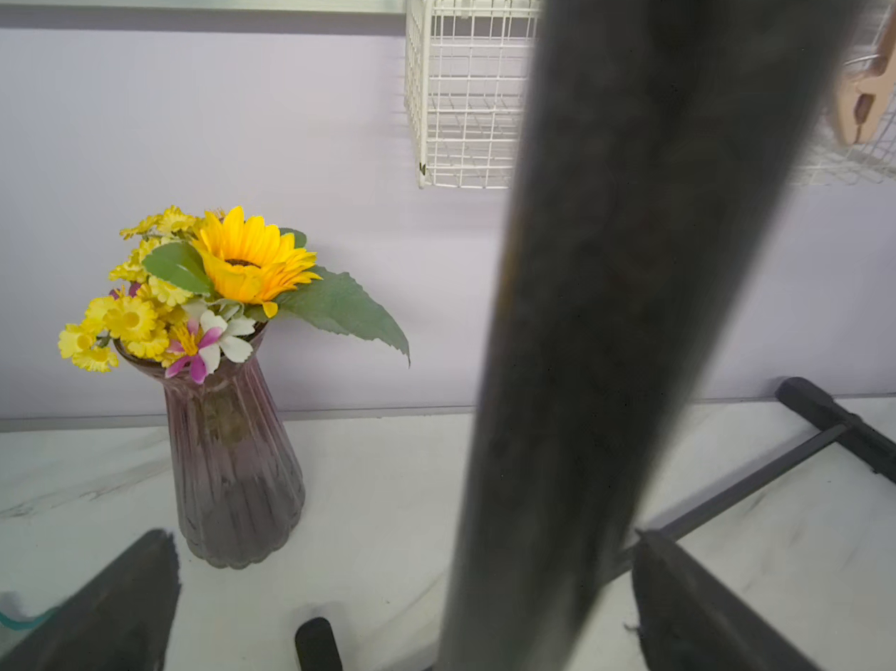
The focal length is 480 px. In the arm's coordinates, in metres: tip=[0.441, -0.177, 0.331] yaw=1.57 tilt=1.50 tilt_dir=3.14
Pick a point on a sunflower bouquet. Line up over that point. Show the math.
Sunflower bouquet: at (218, 272)
Going straight down, the gripper lands: below the image
Offset right in the image: about -0.097 m
Offset up in the image: about 0.160 m
Image right, in the arm's axes = (cos(yaw), sin(yaw)) = (cos(1.57), sin(1.57)) = (0.001, 1.000)
Image up, in the arm's axes = (-sin(yaw), cos(yaw)) = (-1.000, 0.001)
Move = offset right * image right + offset up * image up = -0.097 * (0.001, 1.000) + 0.160 * (-1.000, 0.001) = (-0.160, -0.097) m
Goal = tip + move = (0.441, -0.177) + (-0.160, -0.097) = (0.281, -0.274) m
Distance to move = sqrt((-0.160)^2 + (-0.097)^2) = 0.187 m
Lined up already (within 0.02 m)? 0.187 >= 0.02, so no
